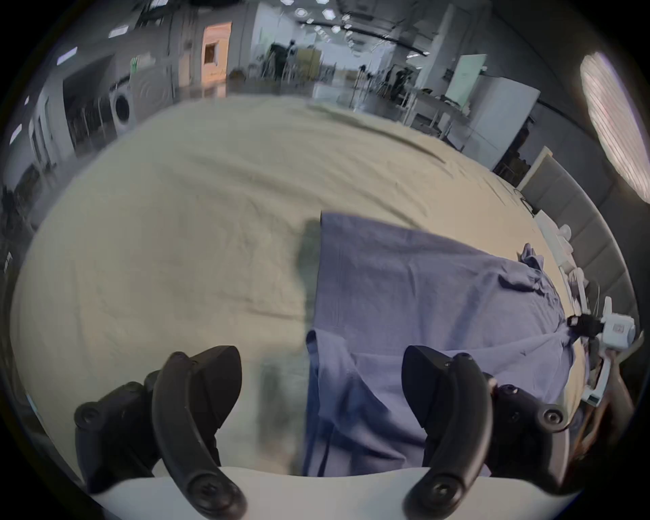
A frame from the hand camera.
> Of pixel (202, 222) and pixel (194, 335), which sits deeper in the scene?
Pixel (202, 222) is more distant.
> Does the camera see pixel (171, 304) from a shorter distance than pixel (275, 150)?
yes
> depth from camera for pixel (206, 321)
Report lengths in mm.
I'd say 117 mm.
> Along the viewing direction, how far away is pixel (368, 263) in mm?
Depth: 167 mm.
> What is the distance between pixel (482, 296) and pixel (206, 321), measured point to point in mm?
~268 mm
